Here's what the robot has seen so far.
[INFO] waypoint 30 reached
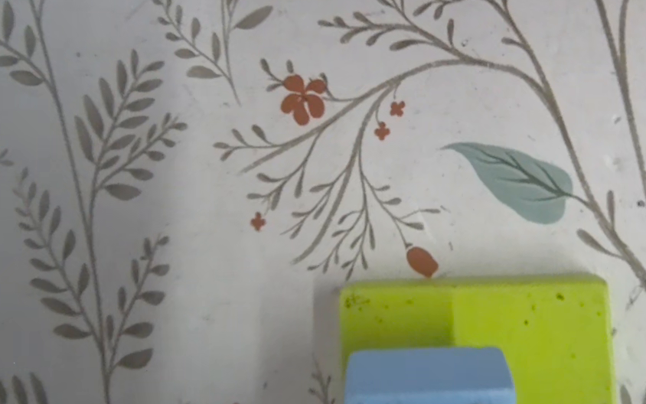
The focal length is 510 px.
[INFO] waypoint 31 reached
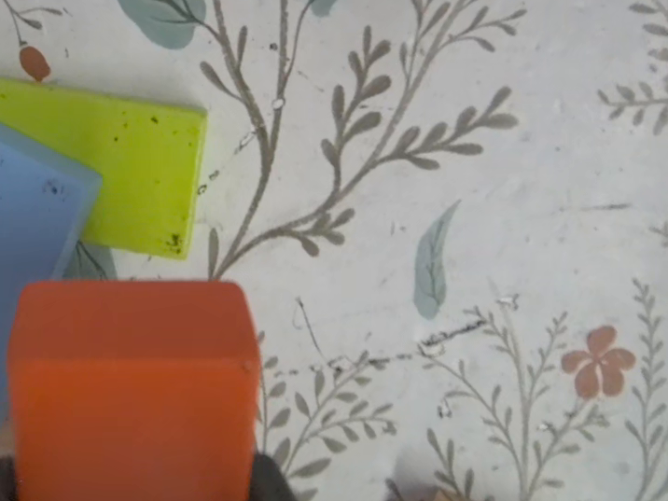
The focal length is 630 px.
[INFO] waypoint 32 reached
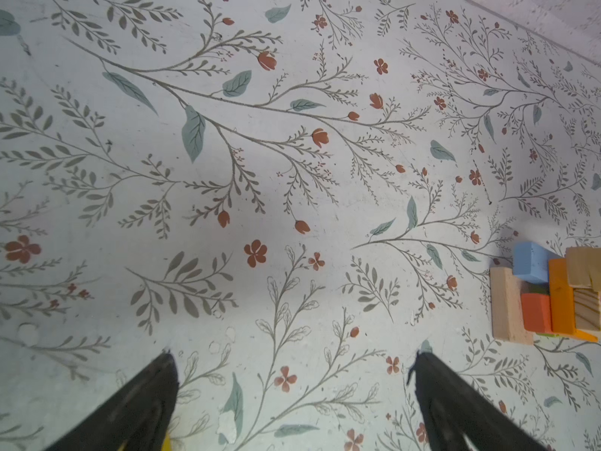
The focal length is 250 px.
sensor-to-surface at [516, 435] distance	0.061 m.
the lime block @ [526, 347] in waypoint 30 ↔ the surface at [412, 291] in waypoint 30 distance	0.027 m.
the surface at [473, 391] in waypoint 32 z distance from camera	0.072 m.
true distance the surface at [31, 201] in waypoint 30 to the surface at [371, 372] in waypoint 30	0.120 m.
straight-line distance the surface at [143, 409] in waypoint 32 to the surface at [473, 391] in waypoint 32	0.098 m.
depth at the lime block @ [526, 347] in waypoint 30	0.107 m.
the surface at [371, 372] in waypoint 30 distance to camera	0.091 m.
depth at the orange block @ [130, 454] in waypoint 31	0.078 m.
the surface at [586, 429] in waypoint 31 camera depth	0.168 m.
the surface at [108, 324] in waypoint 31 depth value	0.075 m.
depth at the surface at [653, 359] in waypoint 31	0.166 m.
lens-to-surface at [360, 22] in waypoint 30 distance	0.137 m.
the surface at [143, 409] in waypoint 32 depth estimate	0.078 m.
